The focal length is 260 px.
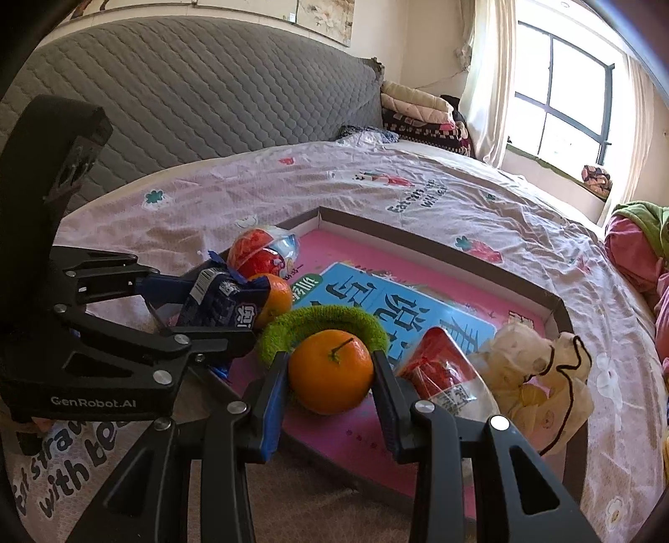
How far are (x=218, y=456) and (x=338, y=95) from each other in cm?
143.4

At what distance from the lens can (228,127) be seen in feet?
2.15

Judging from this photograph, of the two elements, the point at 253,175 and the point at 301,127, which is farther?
the point at 301,127

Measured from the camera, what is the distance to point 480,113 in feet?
5.40

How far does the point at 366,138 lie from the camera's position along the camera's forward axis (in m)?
0.83

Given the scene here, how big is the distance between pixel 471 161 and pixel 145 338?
1552mm

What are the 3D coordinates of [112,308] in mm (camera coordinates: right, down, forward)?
(-202, 15, 171)

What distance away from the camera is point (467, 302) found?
21.9 cm

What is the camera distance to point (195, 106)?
52.3 cm

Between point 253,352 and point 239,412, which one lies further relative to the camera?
point 253,352

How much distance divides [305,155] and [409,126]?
1.33m

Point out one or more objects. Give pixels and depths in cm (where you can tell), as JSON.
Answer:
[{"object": "beige drawstring pouch", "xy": [535, 372], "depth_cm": 10.1}, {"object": "blue packet", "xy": [218, 305], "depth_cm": 13.4}, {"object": "green fuzzy ring", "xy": [322, 318]}]

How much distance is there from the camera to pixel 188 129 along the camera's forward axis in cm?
54.6

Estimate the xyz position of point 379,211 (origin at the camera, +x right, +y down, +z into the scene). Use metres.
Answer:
(0.072, -0.124, 0.377)

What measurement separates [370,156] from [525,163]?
2339 millimetres

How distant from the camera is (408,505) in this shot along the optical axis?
0.07 meters

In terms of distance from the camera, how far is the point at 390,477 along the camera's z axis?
0.10 m
